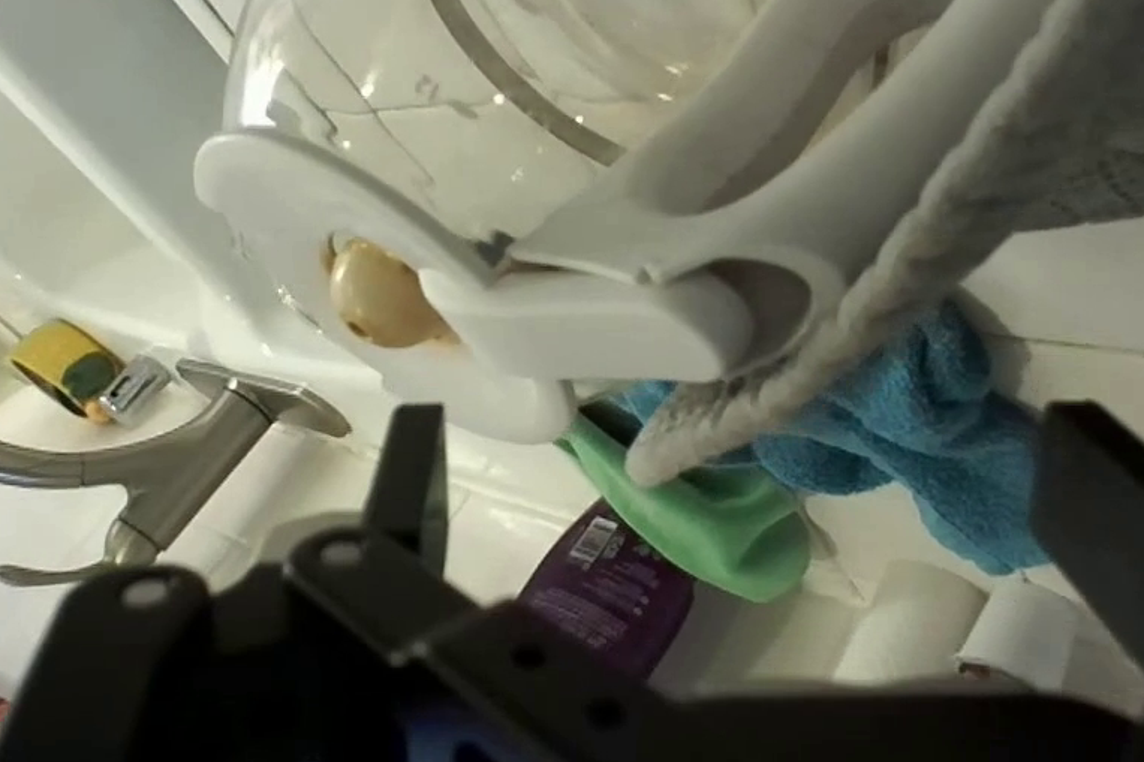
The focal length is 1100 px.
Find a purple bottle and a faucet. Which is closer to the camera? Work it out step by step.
Purple bottle: at (604, 590), depth ~ 60.4 cm
Faucet: at (171, 466), depth ~ 87.8 cm
Depths: 60.4 < 87.8
Answer: purple bottle
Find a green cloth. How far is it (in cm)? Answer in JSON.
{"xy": [717, 518], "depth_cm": 52.0}
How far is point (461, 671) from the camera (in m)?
0.09
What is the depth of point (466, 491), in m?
0.80
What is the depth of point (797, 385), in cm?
17.6
